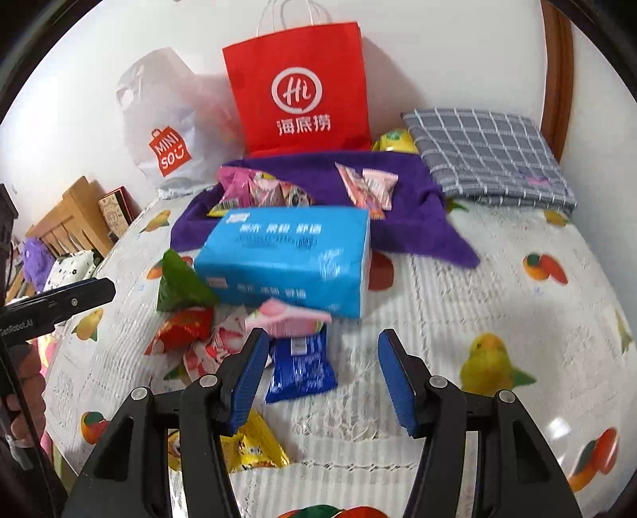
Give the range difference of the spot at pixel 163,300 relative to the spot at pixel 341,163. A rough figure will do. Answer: About -175 millimetres.
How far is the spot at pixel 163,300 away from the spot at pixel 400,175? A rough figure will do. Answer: About 370 millimetres.
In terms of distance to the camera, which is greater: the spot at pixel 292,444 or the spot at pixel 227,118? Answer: The spot at pixel 227,118.
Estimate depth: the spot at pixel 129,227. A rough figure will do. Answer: About 411 millimetres.
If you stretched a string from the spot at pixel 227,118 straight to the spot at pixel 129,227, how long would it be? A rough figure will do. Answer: About 315 millimetres.
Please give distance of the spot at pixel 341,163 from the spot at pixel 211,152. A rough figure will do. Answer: About 248 millimetres.
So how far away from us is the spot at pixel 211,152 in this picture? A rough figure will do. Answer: About 393 millimetres.
